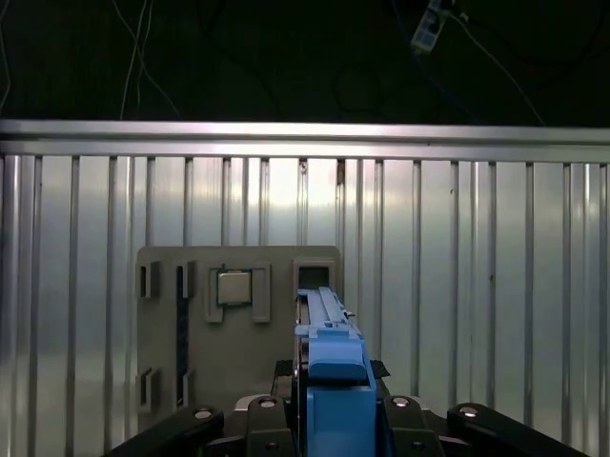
### Does the photo show a ribbed metal table?
Yes.

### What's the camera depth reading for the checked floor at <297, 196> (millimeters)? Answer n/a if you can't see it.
n/a

### depth from camera for pixel <362, 72>
Use millimeters.
1221

### What distance separates pixel <126, 241> from the camera (millimeters)?
396

